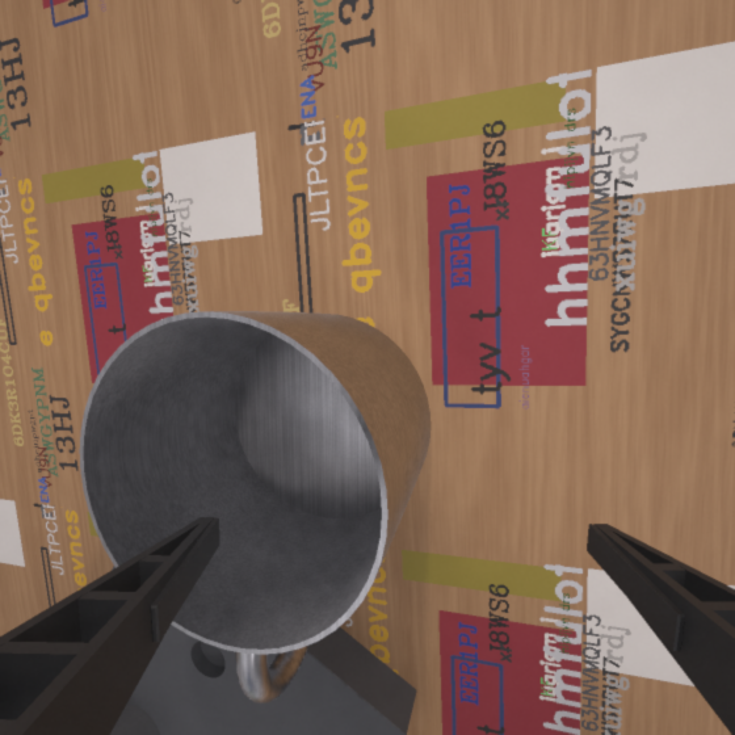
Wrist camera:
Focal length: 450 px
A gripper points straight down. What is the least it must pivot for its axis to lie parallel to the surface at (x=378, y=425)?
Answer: about 1 deg
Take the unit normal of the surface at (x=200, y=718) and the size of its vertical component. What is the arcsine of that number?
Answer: about 90 deg
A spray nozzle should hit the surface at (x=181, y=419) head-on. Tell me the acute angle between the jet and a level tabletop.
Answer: about 2 deg
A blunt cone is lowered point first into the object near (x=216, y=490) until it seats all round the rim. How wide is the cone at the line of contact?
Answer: about 9.5 cm
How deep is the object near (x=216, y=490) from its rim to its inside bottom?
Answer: about 7.7 cm
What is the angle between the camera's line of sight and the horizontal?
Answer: about 71 deg
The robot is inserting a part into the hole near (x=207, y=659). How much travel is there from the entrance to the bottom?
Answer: about 0.7 cm
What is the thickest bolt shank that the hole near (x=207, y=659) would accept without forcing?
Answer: about 1.9 cm
